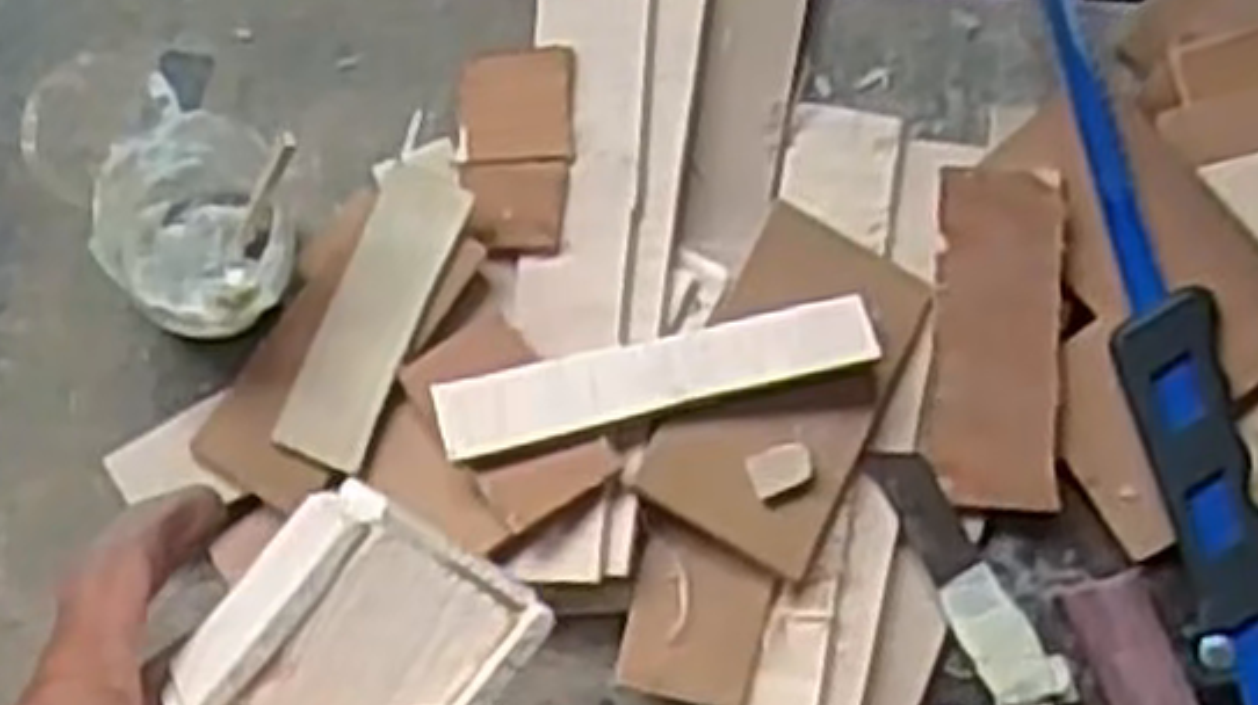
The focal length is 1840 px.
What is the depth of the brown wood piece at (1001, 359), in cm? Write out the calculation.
Edges: (995, 166), (988, 511)
Actual span ≈ 11.3 cm
Span in the image = √((995 - 988)² + (511 - 166)²) = 345 px
Distance = focal length × actual span / span in the image = 1840 × 11.3 / 345 = 60.3 cm
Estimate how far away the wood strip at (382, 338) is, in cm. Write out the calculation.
Edges: (438, 167), (310, 460)
Actual span ≈ 10.7 cm
Span in the image = √((438 - 310)² + (460 - 167)²) = 320 px
Distance = focal length × actual span / span in the image = 1840 × 10.7 / 320 = 61.5 cm
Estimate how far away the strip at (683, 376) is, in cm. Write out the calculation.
Edges: (437, 427), (873, 328)
Actual span ≈ 14.4 cm
Span in the image = √((873 - 437)² + (427 - 328)²) = 447 px
Distance = focal length × actual span / span in the image = 1840 × 14.4 / 447 = 59.3 cm
